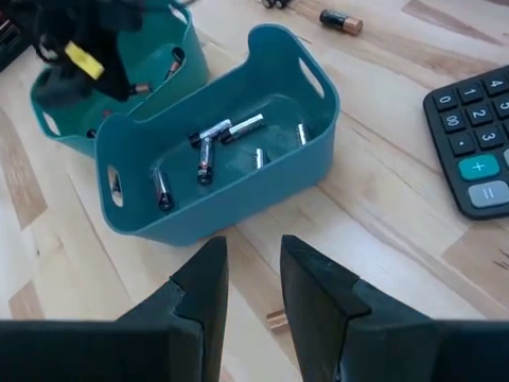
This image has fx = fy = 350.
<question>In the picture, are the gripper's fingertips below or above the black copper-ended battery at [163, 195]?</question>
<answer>below</answer>
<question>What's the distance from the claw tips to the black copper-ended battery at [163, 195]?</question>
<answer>approx. 24.9cm</answer>
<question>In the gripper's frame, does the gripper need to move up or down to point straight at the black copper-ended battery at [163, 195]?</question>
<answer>down</answer>
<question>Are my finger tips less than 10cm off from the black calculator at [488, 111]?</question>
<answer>no</answer>
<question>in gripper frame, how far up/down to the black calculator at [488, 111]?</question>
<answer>up by 2.4cm</answer>
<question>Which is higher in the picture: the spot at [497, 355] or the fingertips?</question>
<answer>the fingertips</answer>
